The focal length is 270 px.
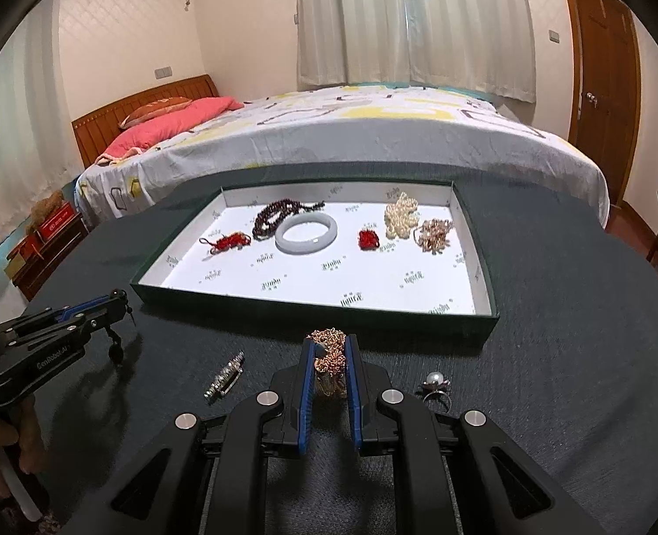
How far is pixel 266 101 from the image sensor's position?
1.50 m

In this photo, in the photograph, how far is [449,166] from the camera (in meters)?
0.45

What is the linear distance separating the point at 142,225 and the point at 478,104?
1466 millimetres

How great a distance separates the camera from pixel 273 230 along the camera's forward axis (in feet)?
1.03

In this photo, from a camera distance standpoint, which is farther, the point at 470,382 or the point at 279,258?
the point at 279,258

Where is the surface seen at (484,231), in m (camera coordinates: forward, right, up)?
(0.278, 0.183, 0.044)

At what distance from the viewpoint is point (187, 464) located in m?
0.04

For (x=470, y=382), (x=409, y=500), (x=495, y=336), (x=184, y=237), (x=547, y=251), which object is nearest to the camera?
(x=409, y=500)

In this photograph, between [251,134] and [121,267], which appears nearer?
[121,267]

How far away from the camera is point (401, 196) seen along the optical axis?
1.027 ft

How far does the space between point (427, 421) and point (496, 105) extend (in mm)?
2035

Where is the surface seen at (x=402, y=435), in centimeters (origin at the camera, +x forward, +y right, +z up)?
(5.8, 1.9, -4.3)

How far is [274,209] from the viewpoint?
341 mm

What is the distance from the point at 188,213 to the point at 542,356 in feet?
1.65

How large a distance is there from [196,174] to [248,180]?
0.887 feet

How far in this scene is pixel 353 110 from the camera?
596 mm

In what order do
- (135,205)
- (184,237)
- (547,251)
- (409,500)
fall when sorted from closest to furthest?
(409,500)
(547,251)
(184,237)
(135,205)

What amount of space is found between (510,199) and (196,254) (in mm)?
458

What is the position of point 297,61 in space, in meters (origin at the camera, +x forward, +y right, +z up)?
(1.566, -0.236, 1.552)

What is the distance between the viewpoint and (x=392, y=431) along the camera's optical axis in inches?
2.48

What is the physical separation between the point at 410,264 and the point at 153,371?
0.827ft

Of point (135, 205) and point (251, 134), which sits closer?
point (251, 134)

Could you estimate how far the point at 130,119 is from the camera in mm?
1066
